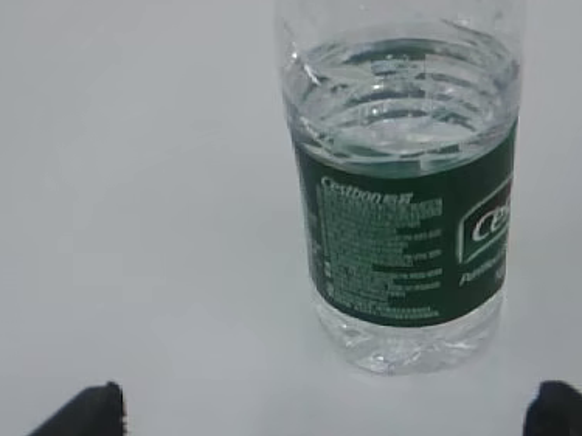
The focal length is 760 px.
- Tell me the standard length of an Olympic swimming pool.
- 50 metres
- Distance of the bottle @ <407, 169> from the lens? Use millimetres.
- 177 mm
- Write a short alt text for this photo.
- A clear plastic bottle with a green label stands on a plain pale surface.
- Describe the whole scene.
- A transparent bottle with a green label and white print stands on a plain, light grey surface, its top cut off by the edge of the photo. Dark gripper tips show at the two lower corners. Nothing else is on the surface.
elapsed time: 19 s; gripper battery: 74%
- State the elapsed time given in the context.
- 19 s
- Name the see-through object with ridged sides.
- It is a plastic bottle of the kind used for drinking water.
